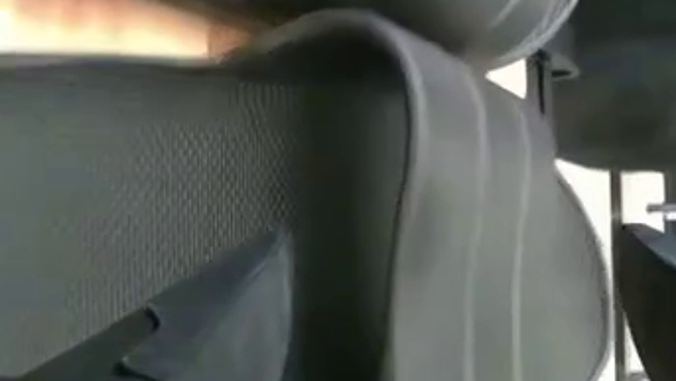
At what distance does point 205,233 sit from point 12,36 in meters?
0.053

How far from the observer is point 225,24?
0.502 ft

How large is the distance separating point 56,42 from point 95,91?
0.54 inches

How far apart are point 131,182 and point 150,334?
0.212 ft

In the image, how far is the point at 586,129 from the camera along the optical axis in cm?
61.8

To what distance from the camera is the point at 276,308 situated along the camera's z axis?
0.096 m

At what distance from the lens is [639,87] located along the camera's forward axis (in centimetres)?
54.8

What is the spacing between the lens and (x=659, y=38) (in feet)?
1.701

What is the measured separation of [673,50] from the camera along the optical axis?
51.3 centimetres

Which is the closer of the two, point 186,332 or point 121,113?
point 186,332

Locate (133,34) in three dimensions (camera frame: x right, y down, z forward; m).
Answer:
(-0.043, -0.033, 0.138)

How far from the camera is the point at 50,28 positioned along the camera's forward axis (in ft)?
0.421

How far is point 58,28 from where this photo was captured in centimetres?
12.9

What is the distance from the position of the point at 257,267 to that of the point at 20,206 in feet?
0.177

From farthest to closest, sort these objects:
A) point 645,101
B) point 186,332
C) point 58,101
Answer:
1. point 645,101
2. point 58,101
3. point 186,332

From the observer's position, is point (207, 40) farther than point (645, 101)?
No

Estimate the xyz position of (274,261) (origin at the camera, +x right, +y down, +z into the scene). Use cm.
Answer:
(-0.9, 1.0, 9.5)

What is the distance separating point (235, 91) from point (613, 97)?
516 mm

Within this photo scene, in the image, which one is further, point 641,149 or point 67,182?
point 641,149

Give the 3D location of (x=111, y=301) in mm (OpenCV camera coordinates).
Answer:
(-43, 21, 128)

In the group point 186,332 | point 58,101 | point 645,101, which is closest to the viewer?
point 186,332

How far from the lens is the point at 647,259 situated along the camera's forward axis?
9.1 centimetres
